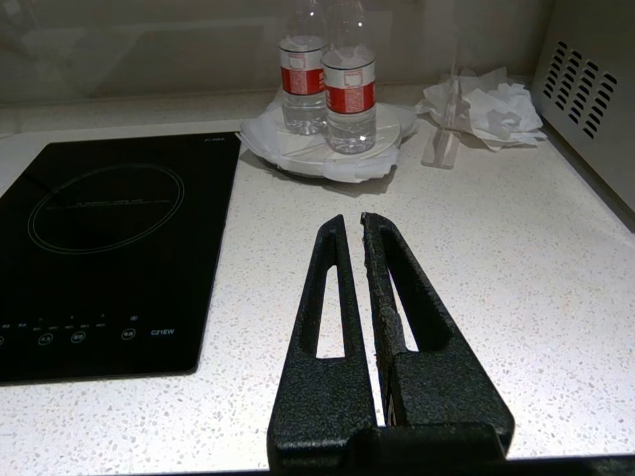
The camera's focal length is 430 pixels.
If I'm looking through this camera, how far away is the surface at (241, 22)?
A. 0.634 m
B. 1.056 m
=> A. 0.634 m
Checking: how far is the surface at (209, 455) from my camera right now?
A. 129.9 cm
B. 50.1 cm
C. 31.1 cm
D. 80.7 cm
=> C. 31.1 cm
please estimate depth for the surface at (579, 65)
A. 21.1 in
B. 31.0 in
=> A. 21.1 in
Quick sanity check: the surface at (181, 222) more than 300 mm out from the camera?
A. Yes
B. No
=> A. Yes
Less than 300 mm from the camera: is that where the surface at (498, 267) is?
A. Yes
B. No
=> B. No
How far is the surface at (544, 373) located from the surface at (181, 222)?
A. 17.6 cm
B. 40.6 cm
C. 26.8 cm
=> B. 40.6 cm
